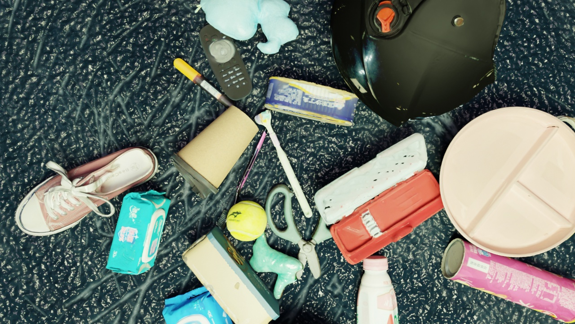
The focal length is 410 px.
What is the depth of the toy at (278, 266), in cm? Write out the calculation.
Opposite edges: (253, 243), (294, 281)
Actual span across the line of sight: about 9.2 cm
Apparent span = sqrt((294 - 253)^2 + (281 - 243)^2) = 56 px
Distance = focal length * actual span / apparent span = 410 * 9.2 / 56 = 67.4 cm
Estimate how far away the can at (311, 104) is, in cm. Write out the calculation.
Opposite edges: (266, 91), (354, 111)
Actual span across the line of sight: about 14.6 cm
Apparent span = sqrt((354 - 266)^2 + (111 - 91)^2) = 90 px
Distance = focal length * actual span / apparent span = 410 * 14.6 / 90 = 66.5 cm
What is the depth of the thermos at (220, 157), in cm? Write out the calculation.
Opposite edges: (187, 181), (254, 123)
Actual span across the line of sight: about 14.3 cm
Apparent span = sqrt((254 - 187)^2 + (181 - 123)^2) = 89 px
Distance = focal length * actual span / apparent span = 410 * 14.3 / 89 = 65.9 cm
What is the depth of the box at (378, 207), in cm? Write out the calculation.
Opposite edges: (329, 231), (431, 172)
Actual span across the line of sight: about 19.0 cm
Apparent span = sqrt((431 - 329)^2 + (231 - 172)^2) = 118 px
Distance = focal length * actual span / apparent span = 410 * 19.0 / 118 = 66.0 cm
